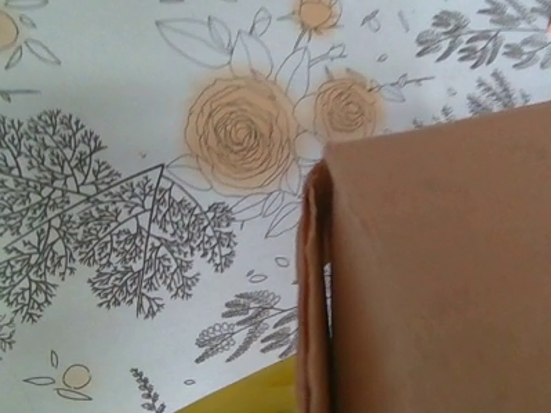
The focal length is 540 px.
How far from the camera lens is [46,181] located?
0.16m

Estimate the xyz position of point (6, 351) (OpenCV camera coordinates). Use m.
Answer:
(-0.075, 0.040, 0.161)

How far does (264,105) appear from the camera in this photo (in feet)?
0.62

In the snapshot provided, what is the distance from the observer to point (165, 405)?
6.96 inches

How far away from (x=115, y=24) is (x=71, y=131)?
36mm

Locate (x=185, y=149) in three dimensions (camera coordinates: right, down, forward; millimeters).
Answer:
(-29, -19, 179)

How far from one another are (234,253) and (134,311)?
3.6 cm

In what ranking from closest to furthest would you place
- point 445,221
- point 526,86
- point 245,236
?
point 445,221
point 245,236
point 526,86

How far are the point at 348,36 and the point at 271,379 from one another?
0.497 ft

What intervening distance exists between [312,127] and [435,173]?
0.12 metres

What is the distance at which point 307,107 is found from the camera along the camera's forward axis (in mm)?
195

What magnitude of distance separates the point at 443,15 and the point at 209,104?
110 millimetres

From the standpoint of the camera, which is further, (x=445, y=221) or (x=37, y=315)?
(x=37, y=315)

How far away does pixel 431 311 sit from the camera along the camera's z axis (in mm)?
65

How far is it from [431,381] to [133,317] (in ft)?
0.42

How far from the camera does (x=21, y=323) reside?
0.16 meters

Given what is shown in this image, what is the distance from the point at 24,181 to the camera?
16.2cm

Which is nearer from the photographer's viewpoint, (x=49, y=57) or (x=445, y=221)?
(x=445, y=221)

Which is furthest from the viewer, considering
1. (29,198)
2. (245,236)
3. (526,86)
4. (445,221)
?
(526,86)

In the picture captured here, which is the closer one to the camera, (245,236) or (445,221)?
(445,221)

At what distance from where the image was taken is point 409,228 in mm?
74

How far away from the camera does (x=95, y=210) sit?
169 mm

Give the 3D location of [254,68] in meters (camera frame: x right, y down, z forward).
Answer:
(-0.007, -0.048, 0.188)
